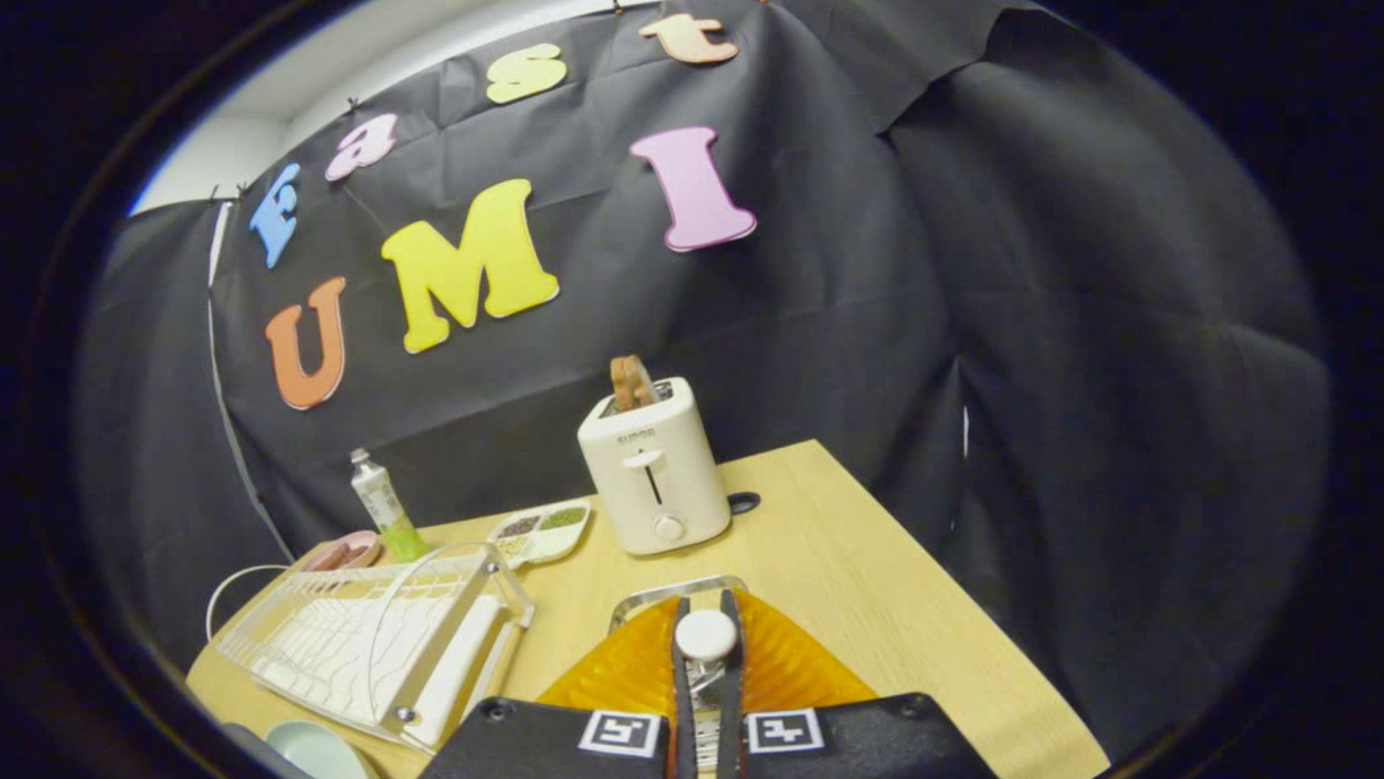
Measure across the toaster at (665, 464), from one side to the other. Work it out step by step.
True size: about 12.2 cm
Opposite edges: (596, 487), (711, 450)
Size in pixels = sqrt((711 - 596)^2 + (487 - 450)^2) = 121 px
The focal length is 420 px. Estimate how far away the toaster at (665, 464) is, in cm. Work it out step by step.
Distance = focal length * true size / size in pixels = 420 * 12.2 / 121 = 42.3 cm
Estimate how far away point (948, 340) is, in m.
0.709
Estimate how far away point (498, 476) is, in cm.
73.2
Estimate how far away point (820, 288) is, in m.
0.691
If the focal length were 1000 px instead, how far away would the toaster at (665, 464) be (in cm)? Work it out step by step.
Distance = focal length * true size / size in pixels = 1000 * 12.2 / 121 = 100.8 cm
